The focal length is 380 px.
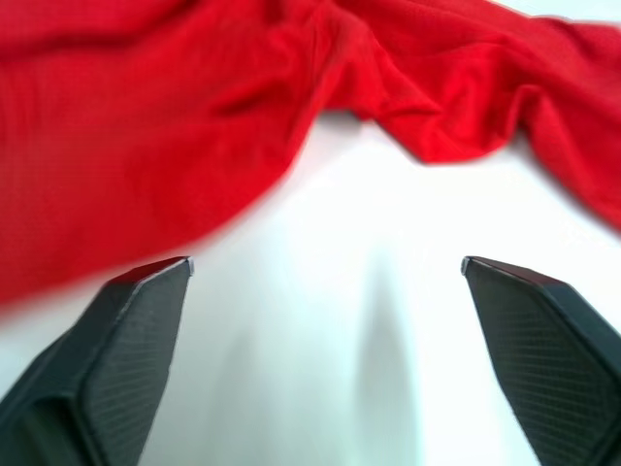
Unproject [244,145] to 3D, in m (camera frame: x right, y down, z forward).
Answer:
(-0.027, -0.035, 0.155)

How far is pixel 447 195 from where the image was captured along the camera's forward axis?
18.7cm

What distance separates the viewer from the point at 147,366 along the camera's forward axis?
0.07m

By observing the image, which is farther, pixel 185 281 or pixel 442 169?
pixel 442 169

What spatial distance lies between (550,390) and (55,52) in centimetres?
20.8

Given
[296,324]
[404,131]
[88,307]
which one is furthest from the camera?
[404,131]

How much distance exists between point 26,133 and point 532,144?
0.24 metres

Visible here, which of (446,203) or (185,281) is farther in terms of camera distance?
(446,203)

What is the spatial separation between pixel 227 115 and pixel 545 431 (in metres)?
0.15

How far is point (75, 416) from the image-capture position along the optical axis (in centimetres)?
5.5

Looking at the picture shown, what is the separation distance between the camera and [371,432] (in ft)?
0.40

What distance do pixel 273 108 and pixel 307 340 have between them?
0.10m

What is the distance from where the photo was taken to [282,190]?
6.63 inches

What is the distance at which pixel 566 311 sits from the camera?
0.07 meters

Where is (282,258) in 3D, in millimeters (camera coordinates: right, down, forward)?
(-11, 11, 150)

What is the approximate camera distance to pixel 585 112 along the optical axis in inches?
7.64

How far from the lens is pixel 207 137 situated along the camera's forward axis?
0.496ft

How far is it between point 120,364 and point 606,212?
0.715 ft

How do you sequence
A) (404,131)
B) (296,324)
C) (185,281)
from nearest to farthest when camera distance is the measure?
(185,281) → (296,324) → (404,131)

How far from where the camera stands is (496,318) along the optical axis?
85 mm

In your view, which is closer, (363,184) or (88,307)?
(88,307)

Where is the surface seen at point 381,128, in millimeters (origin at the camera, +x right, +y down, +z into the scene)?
(38, -54, 203)

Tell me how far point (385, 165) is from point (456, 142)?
0.04m
